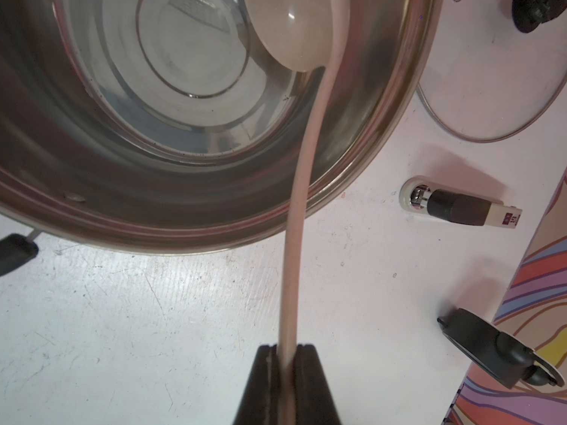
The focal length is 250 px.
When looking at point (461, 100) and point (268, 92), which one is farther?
point (461, 100)

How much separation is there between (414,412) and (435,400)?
0.04m

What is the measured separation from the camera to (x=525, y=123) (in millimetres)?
303

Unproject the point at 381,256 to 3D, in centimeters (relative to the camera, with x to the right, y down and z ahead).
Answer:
(12.2, 5.0, 30.6)

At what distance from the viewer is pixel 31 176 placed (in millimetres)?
131

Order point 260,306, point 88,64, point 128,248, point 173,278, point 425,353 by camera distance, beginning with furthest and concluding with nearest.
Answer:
point 425,353 → point 260,306 → point 173,278 → point 88,64 → point 128,248

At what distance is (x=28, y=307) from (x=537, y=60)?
586 millimetres

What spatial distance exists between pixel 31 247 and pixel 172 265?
13.8 centimetres

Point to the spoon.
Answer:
[296, 209]

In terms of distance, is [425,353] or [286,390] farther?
[425,353]

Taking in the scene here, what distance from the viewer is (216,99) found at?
0.23 meters

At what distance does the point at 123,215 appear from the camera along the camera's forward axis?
5.44 inches

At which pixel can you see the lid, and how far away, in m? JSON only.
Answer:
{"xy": [490, 89], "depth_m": 0.282}

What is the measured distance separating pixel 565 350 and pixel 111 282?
23.31 inches

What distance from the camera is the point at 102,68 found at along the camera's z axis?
20.4 centimetres

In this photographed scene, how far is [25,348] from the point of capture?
245 millimetres

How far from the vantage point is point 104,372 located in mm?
268

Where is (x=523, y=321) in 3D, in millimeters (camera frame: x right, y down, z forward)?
(399, 169, 399)

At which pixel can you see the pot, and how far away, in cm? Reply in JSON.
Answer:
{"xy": [138, 214], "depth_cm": 14.3}

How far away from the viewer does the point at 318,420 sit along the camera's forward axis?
0.06 meters
